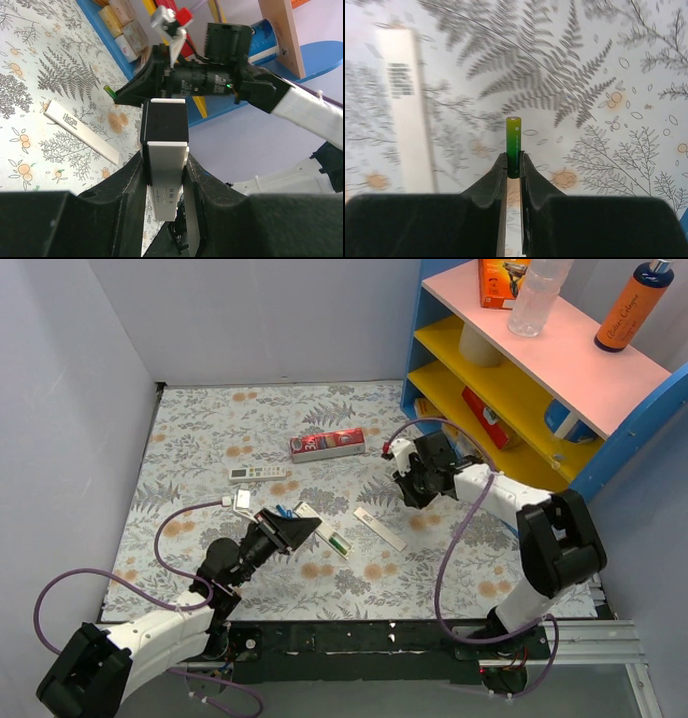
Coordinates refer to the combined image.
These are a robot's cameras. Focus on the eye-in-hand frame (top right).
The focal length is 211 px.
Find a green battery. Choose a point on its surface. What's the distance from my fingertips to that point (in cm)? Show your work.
Where the fingertips would meet: at (514, 157), depth ≈ 14.9 cm
Green battery: at (513, 142), depth ≈ 13.7 cm
Forward = object depth - fingertip depth = 13.7 - 14.9 = -1.2 cm
Right of the fingertips ≈ 0.0 cm
Down from the fingertips ≈ -1.2 cm
Distance = √(forward² + right² + down²) = √((-1.2)² + 0.0² + (-1.2)²) = 1.7 cm
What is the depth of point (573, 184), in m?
0.194
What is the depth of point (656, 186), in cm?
19.4
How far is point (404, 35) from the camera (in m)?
0.155
